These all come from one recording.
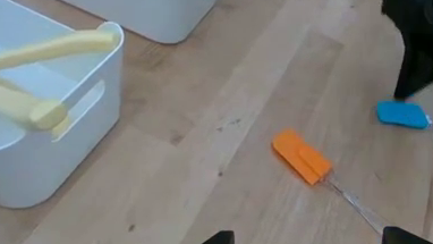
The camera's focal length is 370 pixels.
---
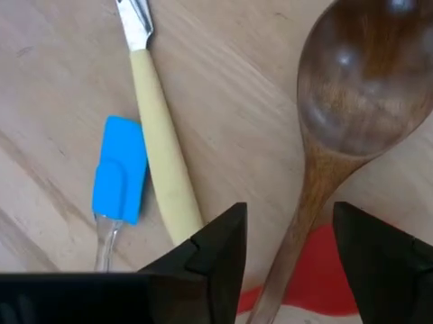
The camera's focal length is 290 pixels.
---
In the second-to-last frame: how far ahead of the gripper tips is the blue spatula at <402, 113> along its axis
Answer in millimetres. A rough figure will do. About 308mm.
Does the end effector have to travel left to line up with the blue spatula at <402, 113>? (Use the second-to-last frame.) Nope.
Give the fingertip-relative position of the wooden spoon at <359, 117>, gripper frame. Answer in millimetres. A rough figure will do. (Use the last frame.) Right by 30mm, then up by 32mm, then forward by 24mm.
